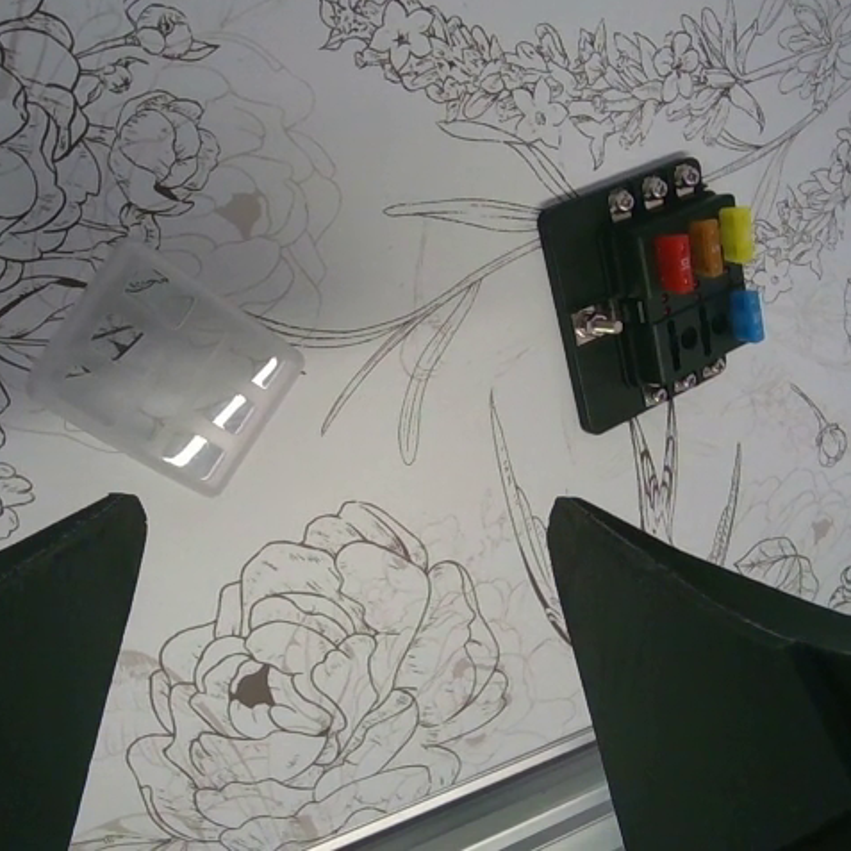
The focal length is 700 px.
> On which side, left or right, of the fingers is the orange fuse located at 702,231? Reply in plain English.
The orange fuse located at 702,231? right.
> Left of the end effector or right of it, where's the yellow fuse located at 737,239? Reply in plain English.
Right.
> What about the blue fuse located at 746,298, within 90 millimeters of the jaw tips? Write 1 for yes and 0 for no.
0
